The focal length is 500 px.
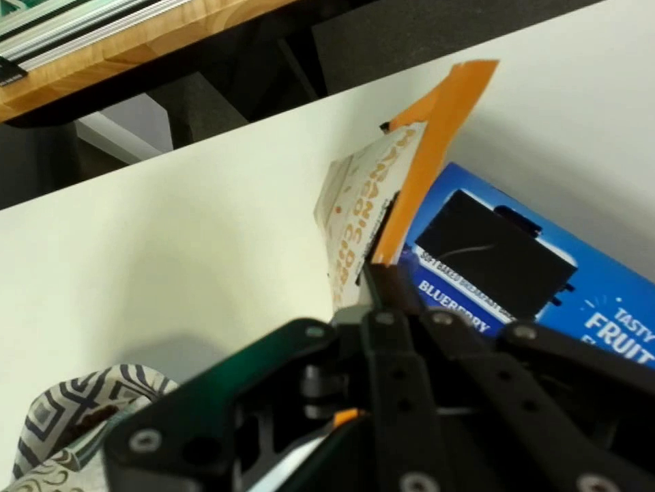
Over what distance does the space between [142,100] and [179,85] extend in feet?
0.844

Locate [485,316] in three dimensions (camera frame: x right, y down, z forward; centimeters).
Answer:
(10.0, 4.5, 32.7)

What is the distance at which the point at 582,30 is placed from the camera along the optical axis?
383mm

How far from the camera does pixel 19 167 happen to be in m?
0.811

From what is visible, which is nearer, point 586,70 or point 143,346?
point 586,70

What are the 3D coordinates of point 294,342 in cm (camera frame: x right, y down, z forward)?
(-0.8, 2.2, 11.5)

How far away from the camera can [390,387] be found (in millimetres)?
94

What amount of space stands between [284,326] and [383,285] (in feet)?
0.132

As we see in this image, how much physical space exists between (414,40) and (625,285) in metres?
1.049

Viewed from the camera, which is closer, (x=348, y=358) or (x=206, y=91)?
(x=348, y=358)

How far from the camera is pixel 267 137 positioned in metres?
0.428

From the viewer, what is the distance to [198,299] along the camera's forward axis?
419mm

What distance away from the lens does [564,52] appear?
0.383m

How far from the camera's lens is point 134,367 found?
0.333 m

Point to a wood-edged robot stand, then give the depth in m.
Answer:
(124,65), 0.521 m

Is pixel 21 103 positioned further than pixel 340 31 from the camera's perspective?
No

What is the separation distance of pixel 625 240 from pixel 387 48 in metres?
1.005

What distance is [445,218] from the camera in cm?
34.2
